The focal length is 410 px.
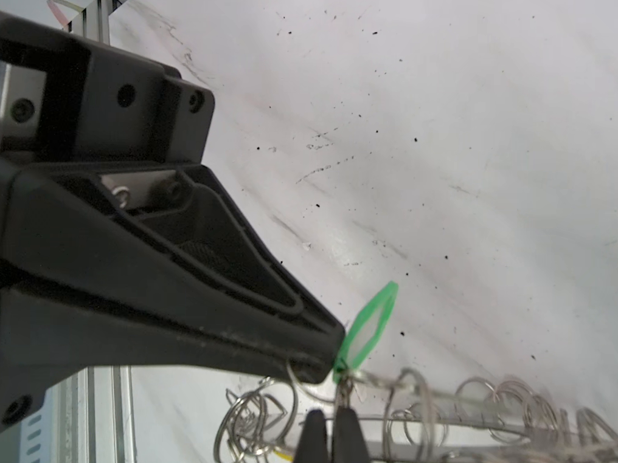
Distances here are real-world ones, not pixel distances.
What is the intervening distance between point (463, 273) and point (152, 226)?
17.9 cm

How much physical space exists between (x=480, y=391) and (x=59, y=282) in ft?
0.65

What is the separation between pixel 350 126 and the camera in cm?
30.2

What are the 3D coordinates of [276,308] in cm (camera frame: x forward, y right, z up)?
(10.5, -0.8, -1.8)

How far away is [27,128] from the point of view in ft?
0.35

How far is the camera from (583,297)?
0.668 ft

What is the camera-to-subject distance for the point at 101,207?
0.10 meters

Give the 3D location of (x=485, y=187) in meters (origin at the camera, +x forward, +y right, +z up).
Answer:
(0.242, 0.107, 0.026)

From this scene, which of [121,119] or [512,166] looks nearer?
[121,119]

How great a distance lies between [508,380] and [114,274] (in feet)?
0.64

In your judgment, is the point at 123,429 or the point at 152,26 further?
the point at 152,26

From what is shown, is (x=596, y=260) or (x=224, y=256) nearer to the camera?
(x=224, y=256)

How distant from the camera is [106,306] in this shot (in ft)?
0.33

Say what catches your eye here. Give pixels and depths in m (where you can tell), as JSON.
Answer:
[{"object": "table", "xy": [579, 111], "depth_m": 0.227}, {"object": "keyring", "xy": [516, 430]}, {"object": "green-tagged key", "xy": [368, 322]}]

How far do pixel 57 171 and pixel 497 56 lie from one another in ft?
0.87

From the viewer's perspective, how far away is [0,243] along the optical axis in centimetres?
9.5

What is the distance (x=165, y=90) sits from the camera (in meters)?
0.13

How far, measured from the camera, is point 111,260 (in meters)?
0.10
